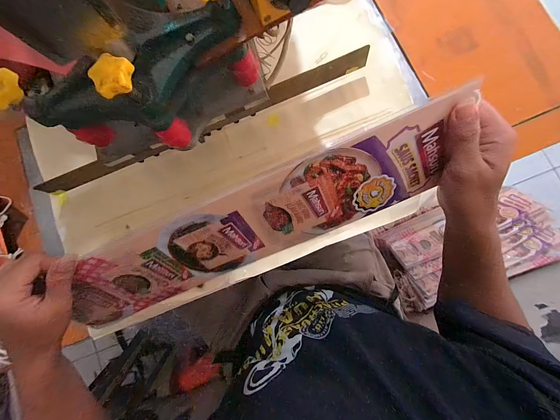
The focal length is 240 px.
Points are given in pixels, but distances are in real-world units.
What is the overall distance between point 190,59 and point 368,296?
0.508 m

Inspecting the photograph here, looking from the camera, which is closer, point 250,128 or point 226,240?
point 226,240

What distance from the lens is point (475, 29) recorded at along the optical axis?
0.404m

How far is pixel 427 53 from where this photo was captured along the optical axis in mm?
415

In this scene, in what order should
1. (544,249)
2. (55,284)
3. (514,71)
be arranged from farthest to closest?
1. (544,249)
2. (514,71)
3. (55,284)

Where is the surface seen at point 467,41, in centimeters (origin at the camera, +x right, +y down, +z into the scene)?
(31.6, -28.3, 40.7)

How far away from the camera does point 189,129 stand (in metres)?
0.317

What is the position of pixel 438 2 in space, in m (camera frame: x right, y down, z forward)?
(0.270, -0.354, 0.412)

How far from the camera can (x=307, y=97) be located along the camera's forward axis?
0.427 meters

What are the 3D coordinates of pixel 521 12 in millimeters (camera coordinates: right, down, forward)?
(392, -321, 393)

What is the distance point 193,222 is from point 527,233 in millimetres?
1205

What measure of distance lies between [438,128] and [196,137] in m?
0.291

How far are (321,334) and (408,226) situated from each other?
2.927 ft

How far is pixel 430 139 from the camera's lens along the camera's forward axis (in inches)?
9.85

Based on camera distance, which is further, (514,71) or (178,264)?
(514,71)

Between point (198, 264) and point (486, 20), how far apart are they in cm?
60.2

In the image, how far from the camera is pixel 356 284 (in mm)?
513

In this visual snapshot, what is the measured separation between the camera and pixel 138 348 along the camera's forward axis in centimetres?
55.9

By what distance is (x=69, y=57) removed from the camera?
209 mm

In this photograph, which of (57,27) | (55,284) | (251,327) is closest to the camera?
(57,27)

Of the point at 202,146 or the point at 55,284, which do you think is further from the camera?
the point at 202,146

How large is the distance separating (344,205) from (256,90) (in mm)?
193

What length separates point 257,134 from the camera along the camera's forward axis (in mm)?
433
